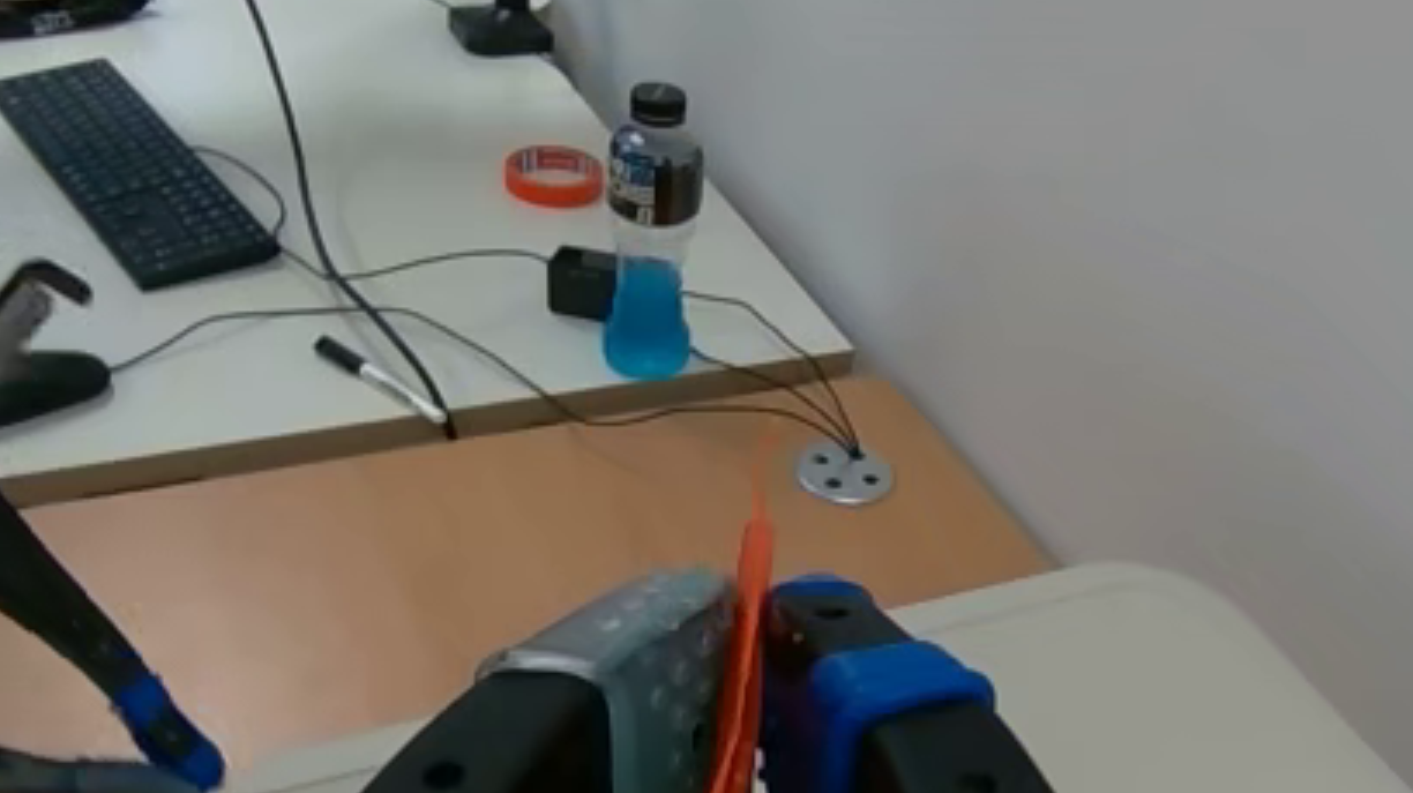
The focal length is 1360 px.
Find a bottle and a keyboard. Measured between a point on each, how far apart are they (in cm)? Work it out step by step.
Bottle: at (649, 154), depth ≈ 94.0 cm
Keyboard: at (157, 206), depth ≈ 109.6 cm
Gap across the image ≈ 43.0 cm
Depth gap = 109.6 - 94.0 = 15.6 cm
Distance = √(gap across the image² + depth gap²) = √(43.0² + 15.6²) = 45.7 cm
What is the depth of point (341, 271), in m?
1.096
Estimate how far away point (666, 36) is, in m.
1.363
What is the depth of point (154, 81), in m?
1.280
